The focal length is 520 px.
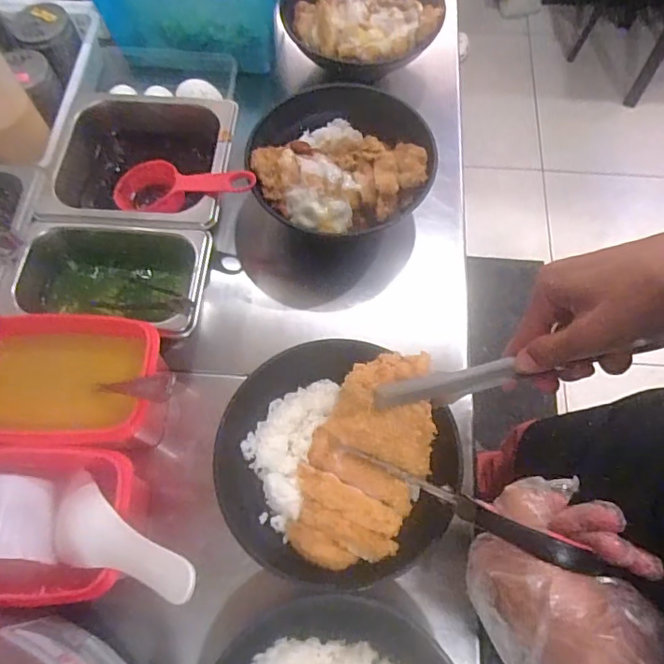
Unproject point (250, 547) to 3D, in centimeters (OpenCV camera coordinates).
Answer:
(-5.9, 15.4, 37.5)

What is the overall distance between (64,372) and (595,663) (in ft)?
1.355

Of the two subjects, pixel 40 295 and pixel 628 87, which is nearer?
pixel 40 295

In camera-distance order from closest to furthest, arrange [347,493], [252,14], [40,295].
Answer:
[347,493] < [40,295] < [252,14]

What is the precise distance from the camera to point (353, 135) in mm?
546

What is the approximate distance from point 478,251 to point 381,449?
118.0 centimetres

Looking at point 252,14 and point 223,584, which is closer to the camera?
point 223,584

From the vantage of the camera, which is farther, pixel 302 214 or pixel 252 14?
pixel 252 14

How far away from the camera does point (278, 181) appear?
1.655 ft

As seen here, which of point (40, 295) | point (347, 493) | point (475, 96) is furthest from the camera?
point (475, 96)

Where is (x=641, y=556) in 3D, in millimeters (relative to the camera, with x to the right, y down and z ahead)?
(164, 119, 278)

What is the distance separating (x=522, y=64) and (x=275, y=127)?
57.80 inches

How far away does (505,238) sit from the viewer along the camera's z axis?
1485 mm

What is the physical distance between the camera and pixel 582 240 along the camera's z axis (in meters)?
1.501

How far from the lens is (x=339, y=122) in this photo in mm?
551

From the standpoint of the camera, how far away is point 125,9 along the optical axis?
579mm

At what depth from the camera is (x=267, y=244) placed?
1.949 feet

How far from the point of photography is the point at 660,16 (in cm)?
171.9

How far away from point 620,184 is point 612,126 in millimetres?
285

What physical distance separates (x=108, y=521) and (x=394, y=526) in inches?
7.72

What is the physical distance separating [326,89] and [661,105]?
5.369 ft

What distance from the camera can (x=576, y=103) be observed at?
166.2 cm

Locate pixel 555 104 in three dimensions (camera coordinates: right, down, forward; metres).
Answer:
(0.707, -0.719, 1.656)
